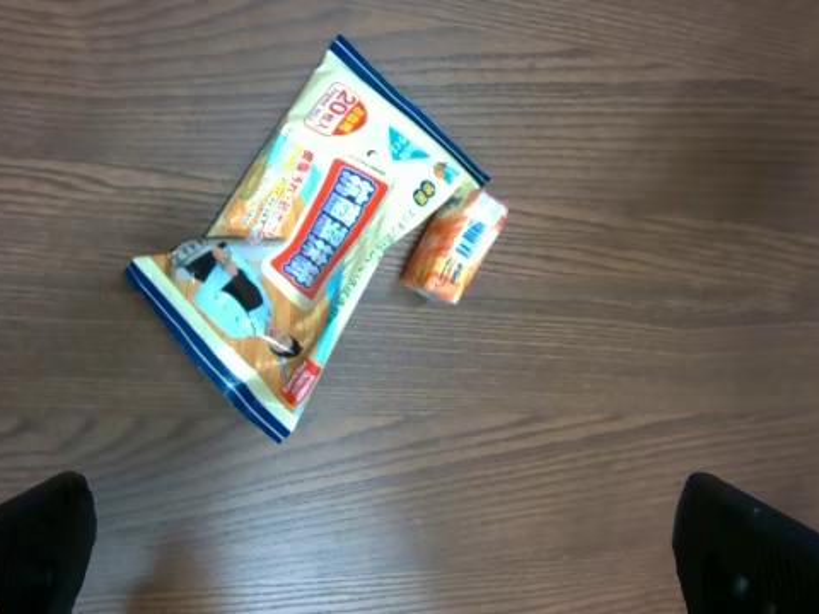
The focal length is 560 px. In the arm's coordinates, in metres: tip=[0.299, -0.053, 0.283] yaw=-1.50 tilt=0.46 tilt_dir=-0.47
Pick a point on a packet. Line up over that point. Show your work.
Packet: at (253, 290)
Spot straight below the gripper: (269, 339)
Offset right in the image ≈ -0.009 m
Offset up in the image ≈ 0.028 m
Image right, in the arm's axes = (cos(yaw), sin(yaw)) = (cos(-1.50), sin(-1.50)) = (0.071, -0.997)
Image up, in the arm's axes = (-sin(yaw), cos(yaw)) = (0.997, 0.071)
Move = offset right * image right + offset up * image up = -0.009 * (0.071, -0.997) + 0.028 * (0.997, 0.071) = (0.027, 0.011) m
New position = tip + move = (0.299, -0.053) + (0.027, 0.011) = (0.326, -0.042) m
Length of the move = sqrt(0.027^2 + 0.011^2) = 0.029 m
Lined up before the move (within 0.02 m)? 0.029 >= 0.02, so no
